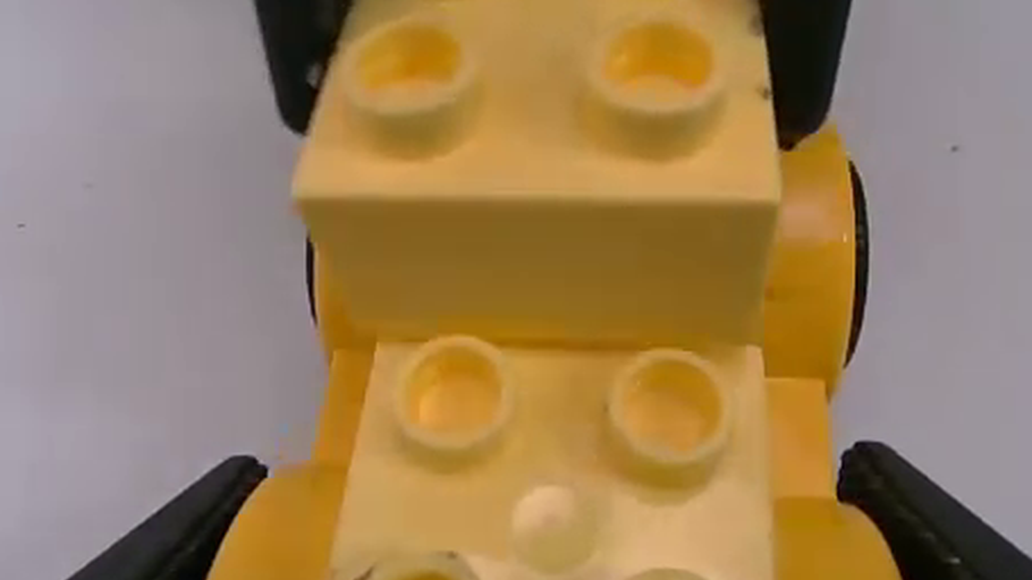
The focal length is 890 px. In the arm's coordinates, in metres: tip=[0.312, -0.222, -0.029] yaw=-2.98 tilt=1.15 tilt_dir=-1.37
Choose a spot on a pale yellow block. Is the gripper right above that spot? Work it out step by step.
Pale yellow block: pixel (543, 270)
Going straight down, the gripper lands at: (552, 499)
Gap right in the picture: about 0.003 m
Gap up in the picture: about 0.005 m
Picture right, in the arm's axes = (cos(yaw), sin(yaw)) = (cos(-2.98), sin(-2.98)) = (-0.987, -0.161)
Picture up, in the arm's axes = (-sin(yaw), cos(yaw)) = (0.161, -0.987)
Move = gap right * picture right + gap up * picture up = 0.003 * (-0.987, -0.161) + 0.005 * (0.161, -0.987) = (-0.002, -0.005) m
New position = tip + move = (0.312, -0.222) + (-0.002, -0.005) = (0.310, -0.227) m
Length of the move = sqrt((-0.002)^2 + (-0.005)^2) = 0.005 m
Lined up (within 0.02 m)? 0.005 < 0.02, so yes
